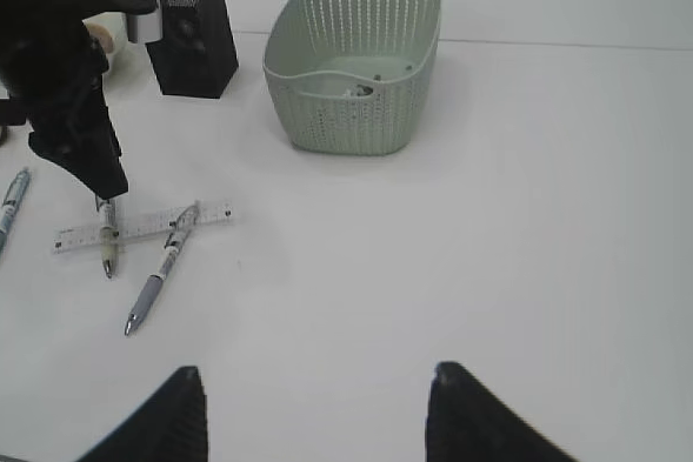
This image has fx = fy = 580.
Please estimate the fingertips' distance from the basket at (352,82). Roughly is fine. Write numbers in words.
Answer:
seventeen inches
